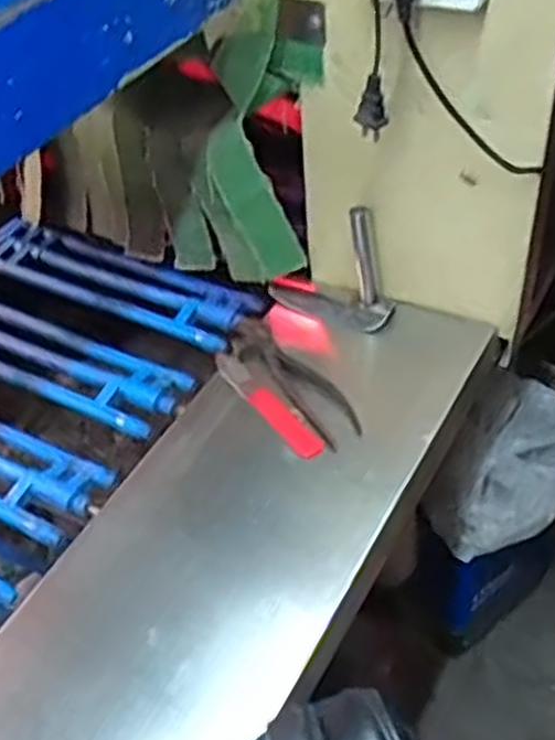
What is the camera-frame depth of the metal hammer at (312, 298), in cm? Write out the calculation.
Edge pixels: (277, 302), (371, 212)
Real span across the line of sight ≈ 13.3 cm
Span in the image = √((371 - 277)² + (302 - 212)²) = 130 px
Focal length ≈ 830 px
Depth = focal length × real span / span in the image = 830 × 13.3 / 130 = 84.9 cm
